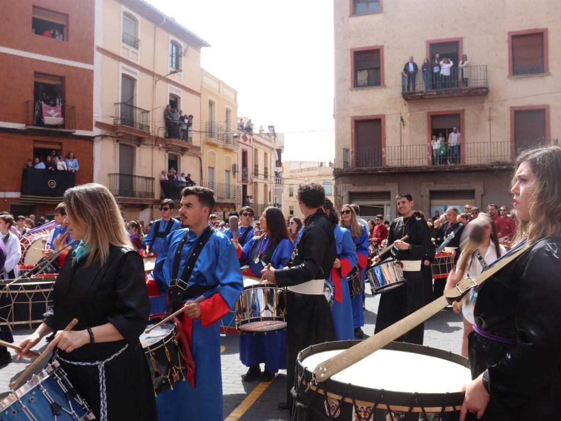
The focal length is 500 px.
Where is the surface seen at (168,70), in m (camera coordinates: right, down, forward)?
(-6.41, -7.98, 28.36)

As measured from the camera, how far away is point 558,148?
210 centimetres

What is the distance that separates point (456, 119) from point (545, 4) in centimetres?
601

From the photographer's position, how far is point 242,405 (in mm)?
4996

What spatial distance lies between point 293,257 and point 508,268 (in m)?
2.82

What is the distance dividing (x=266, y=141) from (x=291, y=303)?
4153cm

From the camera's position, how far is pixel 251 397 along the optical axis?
17.1ft

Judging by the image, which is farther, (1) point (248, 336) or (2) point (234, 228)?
(2) point (234, 228)

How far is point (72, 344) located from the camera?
251 centimetres

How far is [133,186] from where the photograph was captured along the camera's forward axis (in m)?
25.5

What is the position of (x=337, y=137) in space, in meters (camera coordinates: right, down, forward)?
(2.76, -3.53, 24.08)

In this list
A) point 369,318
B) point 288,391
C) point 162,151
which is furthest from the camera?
point 162,151

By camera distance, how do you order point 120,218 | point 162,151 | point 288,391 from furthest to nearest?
point 162,151
point 288,391
point 120,218

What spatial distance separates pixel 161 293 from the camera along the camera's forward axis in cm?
438

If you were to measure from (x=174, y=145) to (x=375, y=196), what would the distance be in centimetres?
1214

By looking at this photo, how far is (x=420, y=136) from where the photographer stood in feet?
75.2

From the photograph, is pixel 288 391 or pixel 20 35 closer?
pixel 288 391

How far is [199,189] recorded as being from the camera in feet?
13.6

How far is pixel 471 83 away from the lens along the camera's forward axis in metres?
22.2

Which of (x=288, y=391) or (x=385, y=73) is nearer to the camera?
(x=288, y=391)

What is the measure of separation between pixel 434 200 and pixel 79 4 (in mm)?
18654

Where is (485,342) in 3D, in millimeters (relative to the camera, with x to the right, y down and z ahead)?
(882, 567, 2129)

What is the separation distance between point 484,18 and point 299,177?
135 ft
